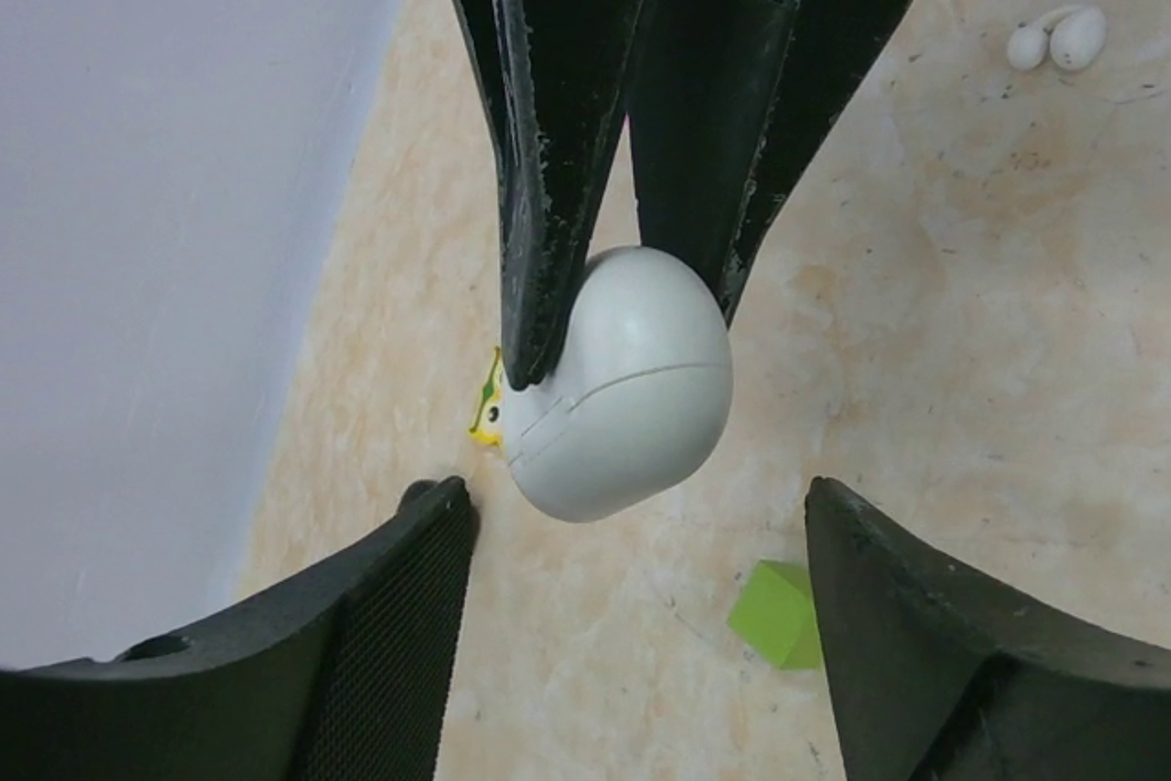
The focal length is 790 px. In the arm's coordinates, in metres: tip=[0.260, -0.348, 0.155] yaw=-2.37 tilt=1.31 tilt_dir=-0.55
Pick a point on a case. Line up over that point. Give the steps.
Case: pixel (621, 399)
Going straight down, the gripper lands at: (640, 499)
Offset right in the picture ~ 0.024 m, ignoring height (the point only appears left of the landing spot because of the viewpoint)
Offset up in the picture ~ 0.006 m
Picture right, in the arm's axes = (cos(yaw), sin(yaw)) = (cos(-2.37), sin(-2.37)) = (-0.717, -0.697)
Picture up, in the arm's axes = (-sin(yaw), cos(yaw)) = (0.697, -0.717)
Move = offset right * picture right + offset up * picture up = 0.024 * (-0.717, -0.697) + 0.006 * (0.697, -0.717) = (-0.013, -0.021) m
Goal = tip + move = (0.260, -0.348) + (-0.013, -0.021) = (0.247, -0.369) m
Length of the move = sqrt((-0.013)**2 + (-0.021)**2) = 0.025 m
Lined up already (within 0.02 m)? 0.025 >= 0.02, so no
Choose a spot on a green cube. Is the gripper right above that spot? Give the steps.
Green cube: pixel (780, 613)
Going straight down, the gripper lands at: (640, 499)
Offset right in the picture ~ -0.042 m, ignoring height (the point only appears right of the landing spot because of the viewpoint)
Offset up in the picture ~ -0.012 m
Picture right, in the arm's axes = (cos(yaw), sin(yaw)) = (cos(-2.37), sin(-2.37)) = (-0.717, -0.697)
Picture up, in the arm's axes = (-sin(yaw), cos(yaw)) = (0.697, -0.717)
Move = offset right * picture right + offset up * picture up = -0.042 * (-0.717, -0.697) + (-0.012) * (0.697, -0.717) = (0.022, 0.038) m
Goal = tip + move = (0.260, -0.348) + (0.022, 0.038) = (0.282, -0.310) m
Length of the move = sqrt(0.022**2 + 0.038**2) = 0.044 m
Lined up (within 0.02 m)? 0.044 >= 0.02, so no
